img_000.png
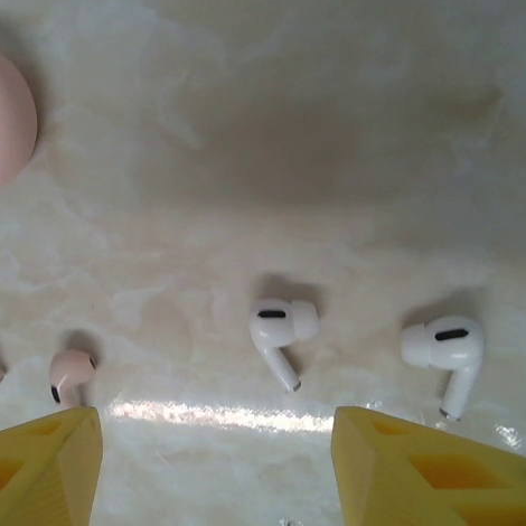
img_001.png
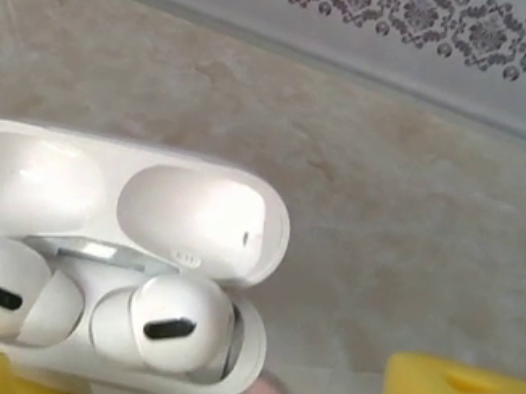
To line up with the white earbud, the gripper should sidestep left.
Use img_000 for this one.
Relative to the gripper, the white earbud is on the right.
